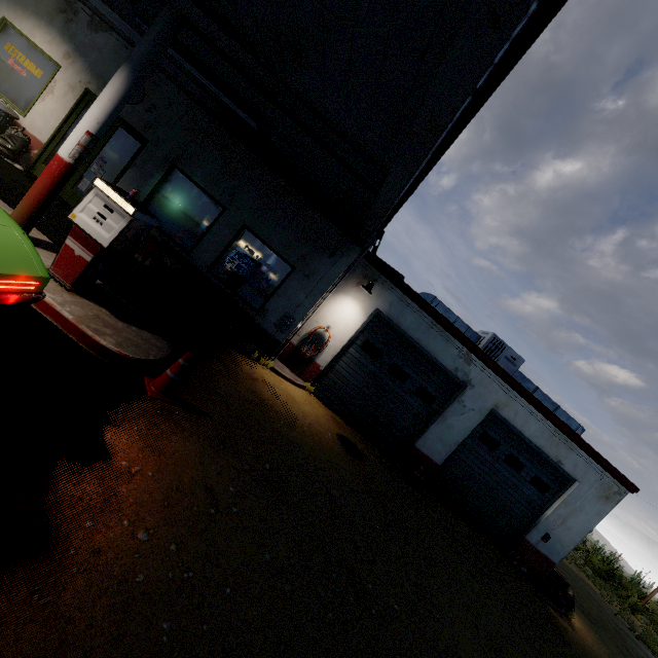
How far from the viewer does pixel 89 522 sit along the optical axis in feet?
8.43

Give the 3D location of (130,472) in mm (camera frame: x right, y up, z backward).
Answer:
(-1918, -1383, -3172)

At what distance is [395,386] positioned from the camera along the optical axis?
9930mm

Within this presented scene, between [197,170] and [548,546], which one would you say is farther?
[548,546]

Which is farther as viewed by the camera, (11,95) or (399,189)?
(11,95)

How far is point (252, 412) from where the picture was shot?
19.7ft

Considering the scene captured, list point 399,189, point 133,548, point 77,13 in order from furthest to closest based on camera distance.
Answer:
point 77,13 > point 399,189 > point 133,548

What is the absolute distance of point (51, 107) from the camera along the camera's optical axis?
8164 millimetres

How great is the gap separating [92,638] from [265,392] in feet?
17.5

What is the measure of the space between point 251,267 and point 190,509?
6.33 meters

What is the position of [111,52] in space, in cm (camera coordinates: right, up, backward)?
(-532, 675, -805)

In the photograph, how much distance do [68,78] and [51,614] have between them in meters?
11.0

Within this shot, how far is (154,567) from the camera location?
2.60 meters

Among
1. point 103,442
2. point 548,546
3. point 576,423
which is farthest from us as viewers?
point 576,423

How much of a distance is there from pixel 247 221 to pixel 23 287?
5.88 m

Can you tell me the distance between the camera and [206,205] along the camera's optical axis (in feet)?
27.7

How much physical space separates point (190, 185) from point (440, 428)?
31.8ft

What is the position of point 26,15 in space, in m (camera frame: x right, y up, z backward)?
(-7.33, 7.58, -7.97)

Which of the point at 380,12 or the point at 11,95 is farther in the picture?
the point at 11,95

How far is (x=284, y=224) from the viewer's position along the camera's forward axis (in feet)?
27.7

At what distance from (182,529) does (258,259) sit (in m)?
6.65

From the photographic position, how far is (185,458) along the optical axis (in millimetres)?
3855

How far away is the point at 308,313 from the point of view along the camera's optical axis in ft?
31.3
